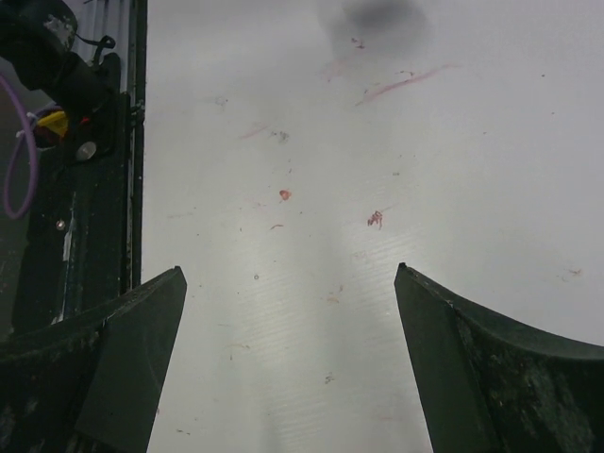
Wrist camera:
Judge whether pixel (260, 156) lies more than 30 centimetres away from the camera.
yes
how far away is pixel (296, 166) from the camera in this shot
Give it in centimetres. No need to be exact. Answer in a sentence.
In camera coordinates, pixel (296, 166) has a depth of 38 centimetres.
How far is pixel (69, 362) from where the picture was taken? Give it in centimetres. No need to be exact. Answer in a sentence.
In this image, the depth of pixel (69, 362) is roughly 8 centimetres.
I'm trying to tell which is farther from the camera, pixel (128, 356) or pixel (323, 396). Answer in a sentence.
Of pixel (128, 356) and pixel (323, 396), the one sitting further away is pixel (323, 396).
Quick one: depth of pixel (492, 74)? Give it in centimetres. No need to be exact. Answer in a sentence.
The distance from the camera to pixel (492, 74) is 37 centimetres.
